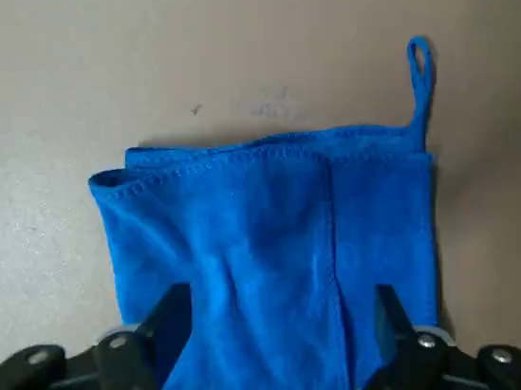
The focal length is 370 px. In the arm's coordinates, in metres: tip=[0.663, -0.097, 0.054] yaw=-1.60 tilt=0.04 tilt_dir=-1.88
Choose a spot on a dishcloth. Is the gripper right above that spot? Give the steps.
Dishcloth: at (275, 256)
Spot straight below the gripper: (286, 261)
Gap right in the image ≈ -0.005 m
Gap up in the image ≈ 0.003 m
Image right, in the arm's axes = (cos(yaw), sin(yaw)) = (cos(-1.60), sin(-1.60)) = (-0.029, -1.000)
Image up, in the arm's axes = (-sin(yaw), cos(yaw)) = (1.000, -0.029)
Move = gap right × image right + gap up × image up = -0.005 × (-0.029, -1.000) + 0.003 × (1.000, -0.029) = (0.003, 0.005) m
Target = tip + move = (0.663, -0.097) + (0.003, 0.005) = (0.666, -0.092) m
Length of the move = √(0.003² + 0.005²) = 0.006 m
Lined up (within 0.02 m)? 0.006 < 0.02, so yes
